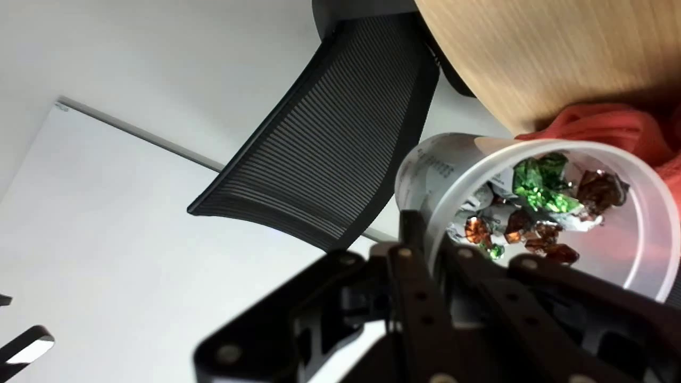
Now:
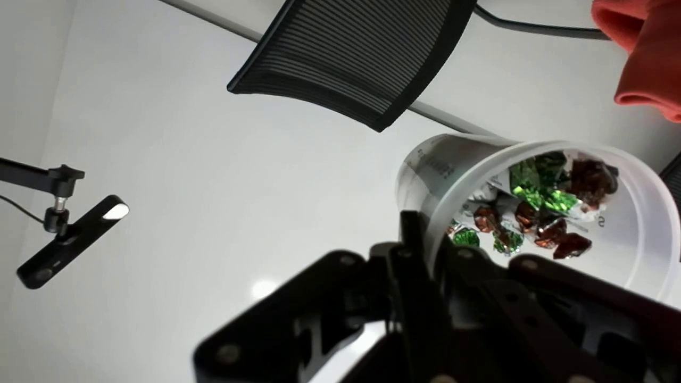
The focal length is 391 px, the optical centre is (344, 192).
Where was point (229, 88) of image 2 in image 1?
[188, 210]
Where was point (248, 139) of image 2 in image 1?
[198, 265]
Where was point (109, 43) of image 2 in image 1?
[64, 169]
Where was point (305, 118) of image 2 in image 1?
[260, 244]
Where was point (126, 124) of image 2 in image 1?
[65, 250]
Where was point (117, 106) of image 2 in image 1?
[58, 231]
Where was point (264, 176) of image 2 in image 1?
[212, 305]
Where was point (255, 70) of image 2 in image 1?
[217, 194]
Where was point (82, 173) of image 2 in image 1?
[9, 299]
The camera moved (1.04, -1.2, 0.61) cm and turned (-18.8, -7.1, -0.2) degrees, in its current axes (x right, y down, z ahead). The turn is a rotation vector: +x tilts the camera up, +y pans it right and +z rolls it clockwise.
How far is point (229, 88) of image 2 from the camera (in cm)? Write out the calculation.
In image 1: (188, 210)
Lens distortion: small
Without the rotation = (188, 210) rotated by (18.8, 7.1, 0.2) degrees = (237, 80)
Parallax in x = 237 - 229 = 8 px, too small to triangulate
Estimated depth ≈ 53.2 cm
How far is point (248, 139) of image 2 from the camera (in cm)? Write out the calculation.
In image 1: (198, 265)
Lens distortion: small
Without the rotation = (198, 265) rotated by (18.8, 7.1, 0.2) degrees = (252, 135)
Parallax in x = 252 - 248 = 4 px, too small to triangulate
Estimated depth ≈ 107.8 cm
